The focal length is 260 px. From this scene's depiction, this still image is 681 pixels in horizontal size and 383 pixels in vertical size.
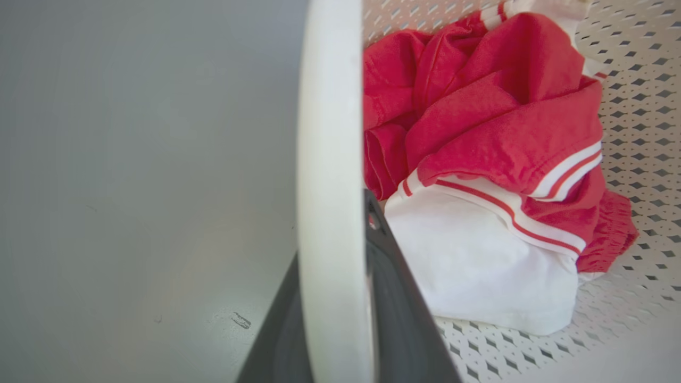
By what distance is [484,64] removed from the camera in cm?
17.2

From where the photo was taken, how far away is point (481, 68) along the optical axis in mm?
173
